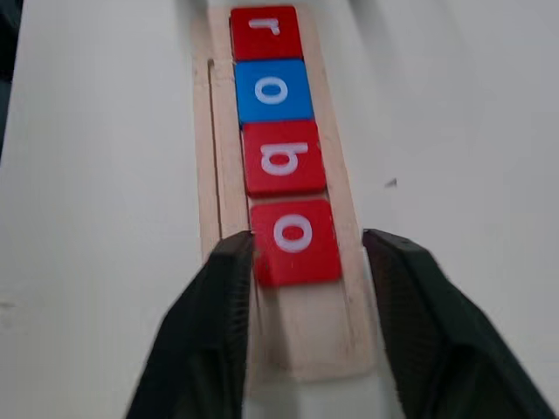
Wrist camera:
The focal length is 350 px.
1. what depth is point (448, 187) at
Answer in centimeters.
14.2 cm
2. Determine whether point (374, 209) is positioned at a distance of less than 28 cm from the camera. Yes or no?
Yes
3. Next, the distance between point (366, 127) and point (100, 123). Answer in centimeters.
11.2 cm
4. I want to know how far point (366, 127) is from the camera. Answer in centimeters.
14.8 cm
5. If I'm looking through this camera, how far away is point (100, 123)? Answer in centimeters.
14.3 cm
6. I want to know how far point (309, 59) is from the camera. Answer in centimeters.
14.9 cm
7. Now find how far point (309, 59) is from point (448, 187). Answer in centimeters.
8.0 cm
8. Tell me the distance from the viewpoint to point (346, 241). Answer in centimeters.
12.8 cm
